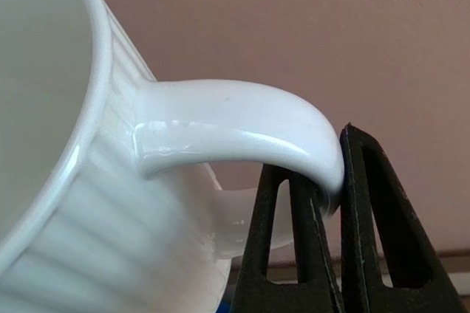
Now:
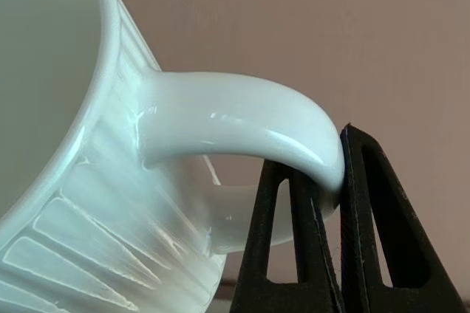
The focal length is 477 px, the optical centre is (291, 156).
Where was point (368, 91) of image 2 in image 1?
[439, 2]
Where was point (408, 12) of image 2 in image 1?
out of view
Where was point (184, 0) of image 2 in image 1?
out of view
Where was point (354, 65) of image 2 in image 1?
out of view
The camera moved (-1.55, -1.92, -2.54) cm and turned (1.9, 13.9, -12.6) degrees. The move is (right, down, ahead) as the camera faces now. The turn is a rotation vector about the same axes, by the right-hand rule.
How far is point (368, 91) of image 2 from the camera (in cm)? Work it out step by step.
Same point in image 1: (439, 2)
Lens distortion: small
With the camera's turn undone = (439, 2) rotated by (-1.9, -13.9, 12.6) degrees = (345, 48)
Parallax in y = 48 - 91 = -43 px
Pixels from centre = 48 - 156 = -108 px
Depth = (focal length * move down - pixels from centre * move ahead) / parallax = (477 * (-1.92) - (-108) * (-2.54)) / (-43) = (-915.84 - 274.32) / (-43) = -1190.16 / (-43) = 27.7 cm
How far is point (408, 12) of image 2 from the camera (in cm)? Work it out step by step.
Same point in image 1: out of view, so can't triangulate
Estimated depth ≈ 23.4 cm
